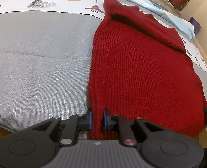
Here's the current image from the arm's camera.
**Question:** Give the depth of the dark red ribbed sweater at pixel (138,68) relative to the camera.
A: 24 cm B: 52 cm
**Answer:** A

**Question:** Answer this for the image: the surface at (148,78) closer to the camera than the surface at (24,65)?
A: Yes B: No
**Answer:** B

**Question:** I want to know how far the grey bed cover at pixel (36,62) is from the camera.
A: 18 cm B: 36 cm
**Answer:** A

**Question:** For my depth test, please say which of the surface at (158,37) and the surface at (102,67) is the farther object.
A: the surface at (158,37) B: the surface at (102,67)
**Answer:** A

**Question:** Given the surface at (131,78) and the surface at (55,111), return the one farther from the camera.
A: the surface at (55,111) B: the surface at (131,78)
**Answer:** B

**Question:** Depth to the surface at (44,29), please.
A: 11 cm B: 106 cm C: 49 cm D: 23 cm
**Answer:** D

